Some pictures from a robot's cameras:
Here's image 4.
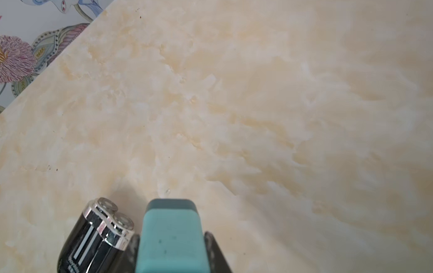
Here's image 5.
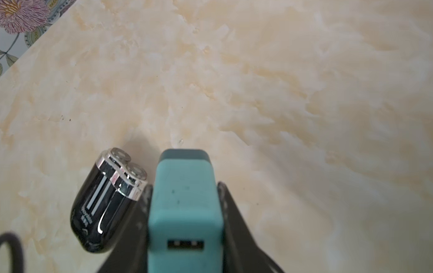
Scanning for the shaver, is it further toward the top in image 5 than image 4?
yes
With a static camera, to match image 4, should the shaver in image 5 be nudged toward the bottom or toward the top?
toward the bottom
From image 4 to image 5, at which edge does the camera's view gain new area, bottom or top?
bottom
